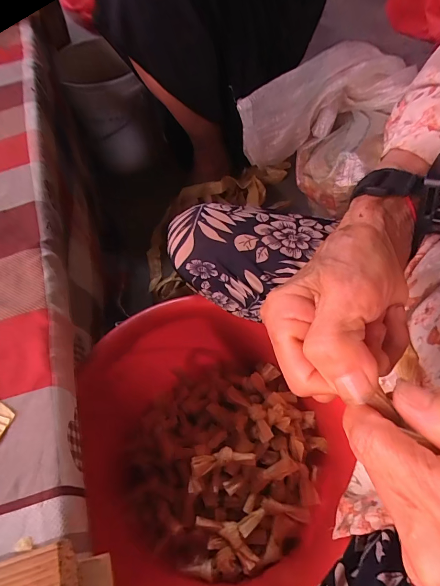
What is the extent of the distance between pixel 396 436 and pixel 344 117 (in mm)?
693

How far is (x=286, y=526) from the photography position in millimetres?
389

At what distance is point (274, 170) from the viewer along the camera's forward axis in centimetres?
88.4

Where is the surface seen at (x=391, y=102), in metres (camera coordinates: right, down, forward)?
(0.307, -0.341, 0.599)

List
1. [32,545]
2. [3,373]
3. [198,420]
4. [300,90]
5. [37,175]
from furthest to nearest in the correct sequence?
[300,90] > [198,420] > [37,175] > [3,373] > [32,545]

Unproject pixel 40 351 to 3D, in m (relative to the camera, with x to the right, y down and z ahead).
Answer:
(-0.156, 0.051, 0.291)

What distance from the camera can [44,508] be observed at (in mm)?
230

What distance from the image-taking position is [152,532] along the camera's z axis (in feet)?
1.390

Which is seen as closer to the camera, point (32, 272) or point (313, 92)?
point (32, 272)

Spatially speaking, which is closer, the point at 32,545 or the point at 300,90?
the point at 32,545

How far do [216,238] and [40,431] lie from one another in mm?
218

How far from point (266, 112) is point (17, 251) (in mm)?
486

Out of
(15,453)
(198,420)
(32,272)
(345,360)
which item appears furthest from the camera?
(198,420)

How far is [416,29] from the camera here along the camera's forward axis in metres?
1.104

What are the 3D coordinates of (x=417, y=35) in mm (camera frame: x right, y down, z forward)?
(650, -849, 1106)

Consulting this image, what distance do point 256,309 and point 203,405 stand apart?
21.3 cm

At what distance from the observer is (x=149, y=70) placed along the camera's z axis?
1.888ft

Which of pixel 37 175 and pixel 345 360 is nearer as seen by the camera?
pixel 345 360

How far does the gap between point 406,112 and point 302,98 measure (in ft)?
1.399

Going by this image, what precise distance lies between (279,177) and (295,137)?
9.36 inches

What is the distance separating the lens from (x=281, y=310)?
0.548ft

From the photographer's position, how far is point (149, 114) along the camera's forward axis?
83.1cm

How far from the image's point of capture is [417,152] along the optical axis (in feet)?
0.728
